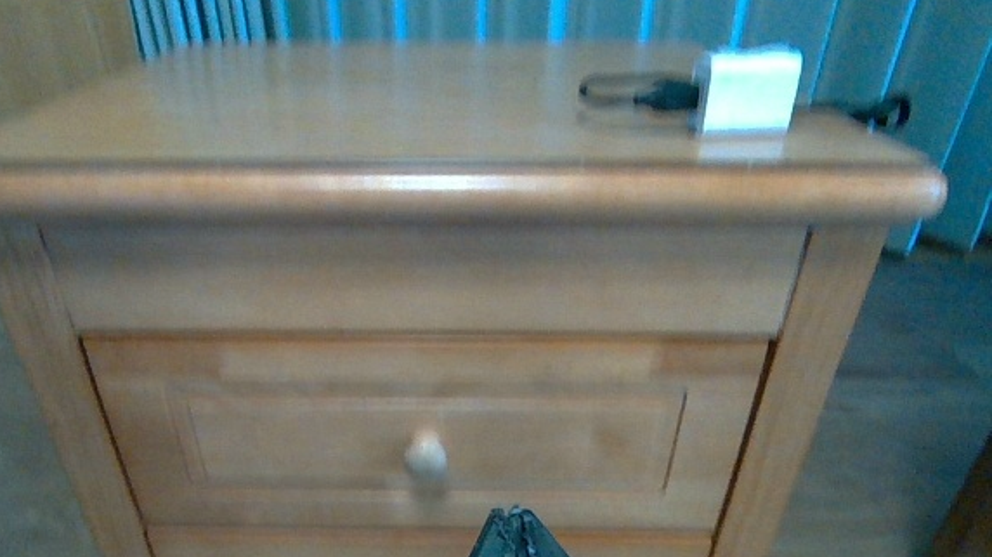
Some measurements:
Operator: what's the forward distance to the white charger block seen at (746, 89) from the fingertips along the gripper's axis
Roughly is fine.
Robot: approx. 28 cm
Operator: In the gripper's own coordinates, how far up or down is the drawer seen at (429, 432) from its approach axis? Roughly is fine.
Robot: down by 16 cm
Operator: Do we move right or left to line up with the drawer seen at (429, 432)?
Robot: left
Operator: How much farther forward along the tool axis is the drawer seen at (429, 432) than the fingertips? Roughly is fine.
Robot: approx. 25 cm
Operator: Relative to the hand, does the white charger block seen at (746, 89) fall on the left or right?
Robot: right
